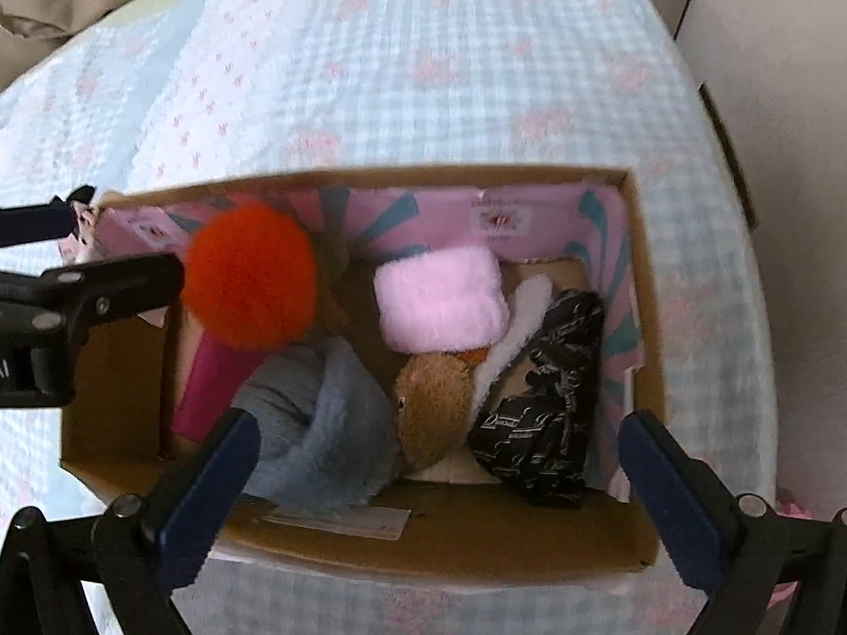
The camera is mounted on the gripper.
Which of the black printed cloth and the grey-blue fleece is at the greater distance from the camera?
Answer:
The black printed cloth.
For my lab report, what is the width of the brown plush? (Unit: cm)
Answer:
Approximately 3.5 centimetres.
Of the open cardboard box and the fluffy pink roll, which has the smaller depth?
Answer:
The open cardboard box.
